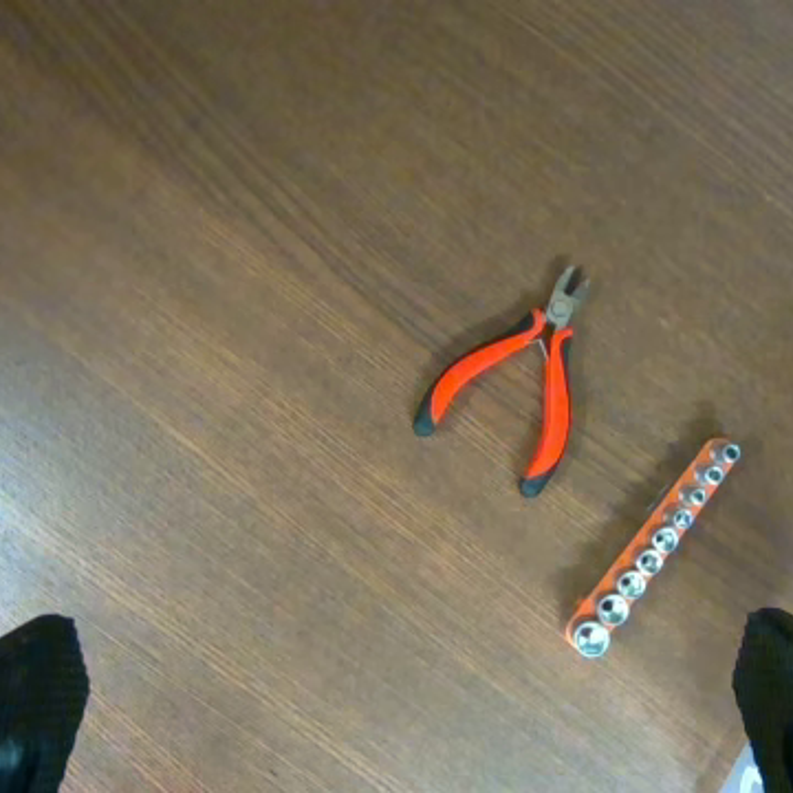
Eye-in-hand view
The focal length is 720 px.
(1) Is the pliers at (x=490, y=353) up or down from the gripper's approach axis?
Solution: down
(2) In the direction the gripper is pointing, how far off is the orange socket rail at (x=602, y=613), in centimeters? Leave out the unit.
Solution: 18.0
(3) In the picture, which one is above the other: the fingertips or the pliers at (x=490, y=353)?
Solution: the pliers at (x=490, y=353)
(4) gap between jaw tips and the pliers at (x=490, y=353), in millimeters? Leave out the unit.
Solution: 255
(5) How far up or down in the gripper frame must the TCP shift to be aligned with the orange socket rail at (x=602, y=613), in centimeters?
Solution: down by 16.0
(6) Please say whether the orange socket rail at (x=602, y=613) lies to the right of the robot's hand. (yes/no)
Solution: yes
